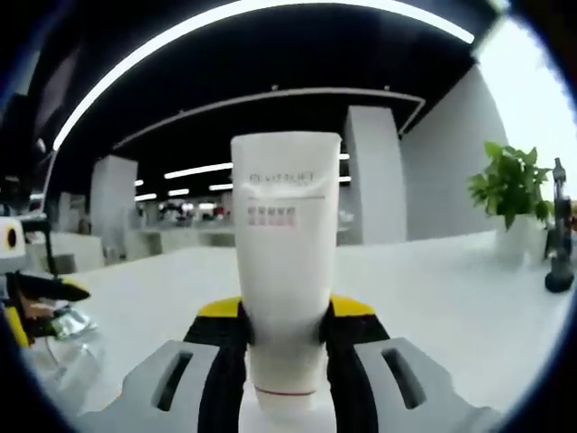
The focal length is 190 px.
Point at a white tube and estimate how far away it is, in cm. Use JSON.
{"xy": [285, 171], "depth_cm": 7.9}
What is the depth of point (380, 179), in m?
2.347
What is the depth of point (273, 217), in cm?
8.0
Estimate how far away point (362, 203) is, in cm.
239.3
